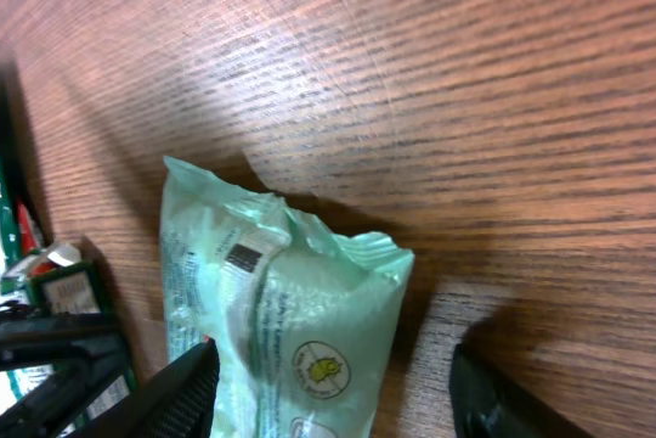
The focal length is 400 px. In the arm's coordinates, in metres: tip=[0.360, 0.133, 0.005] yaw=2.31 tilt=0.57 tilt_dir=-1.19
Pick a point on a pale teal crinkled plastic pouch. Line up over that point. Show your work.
Pale teal crinkled plastic pouch: at (284, 287)
Spot straight below the gripper: (332, 362)
Error right in the picture ≈ -0.009 m
Error up in the picture ≈ 0.020 m
Picture right, in the arm's axes = (cos(yaw), sin(yaw)) = (cos(2.31), sin(2.31)) = (-0.674, 0.739)
Picture up, in the arm's axes = (-sin(yaw), cos(yaw)) = (-0.739, -0.674)
Move = error right * picture right + error up * picture up = -0.009 * (-0.674, 0.739) + 0.020 * (-0.739, -0.674) = (-0.009, -0.020) m
New position = tip + move = (0.360, 0.133) + (-0.009, -0.020) = (0.351, 0.113) m
Length of the move = sqrt((-0.009)^2 + (-0.020)^2) = 0.022 m
Lined up before the move (within 0.02 m)? 0.022 >= 0.02, so no
